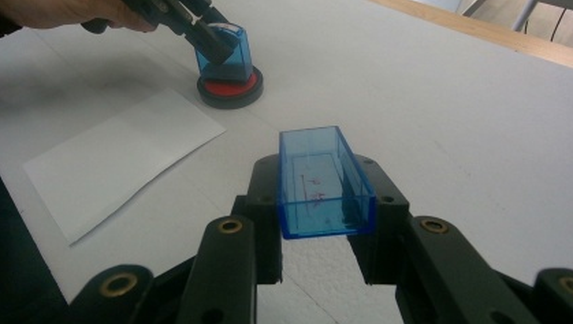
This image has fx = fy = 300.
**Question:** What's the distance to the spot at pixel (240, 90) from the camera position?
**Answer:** I'd say 298 mm.

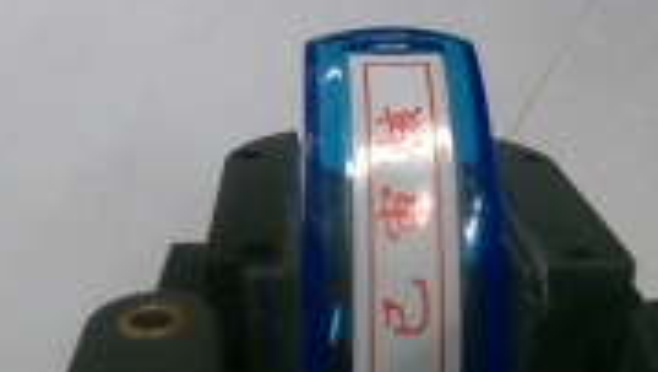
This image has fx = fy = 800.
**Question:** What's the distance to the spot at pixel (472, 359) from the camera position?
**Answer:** I'd say 91 mm.

